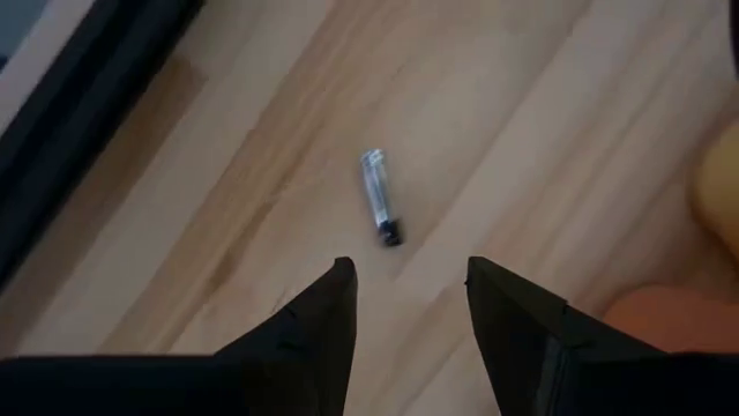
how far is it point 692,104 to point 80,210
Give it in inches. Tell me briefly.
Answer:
The estimated distance from point 80,210 to point 692,104 is 11.3 in.
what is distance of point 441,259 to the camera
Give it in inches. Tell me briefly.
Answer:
The depth of point 441,259 is 7.0 in.
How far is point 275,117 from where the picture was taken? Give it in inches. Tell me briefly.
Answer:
In camera coordinates, point 275,117 has a depth of 6.1 in.
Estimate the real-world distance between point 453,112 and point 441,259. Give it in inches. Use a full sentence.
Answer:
The actual distance between point 453,112 and point 441,259 is close to 2.7 in.
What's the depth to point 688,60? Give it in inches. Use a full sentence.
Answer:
In this image, the depth of point 688,60 is roughly 7.2 in.
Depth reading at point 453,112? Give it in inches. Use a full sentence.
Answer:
The distance between the camera and point 453,112 comes out to 6.6 in.
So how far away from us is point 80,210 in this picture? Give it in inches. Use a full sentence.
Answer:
The distance between the camera and point 80,210 comes out to 5.8 in.
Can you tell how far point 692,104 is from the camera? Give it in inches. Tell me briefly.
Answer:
The z-distance from the camera to point 692,104 is 7.4 in.
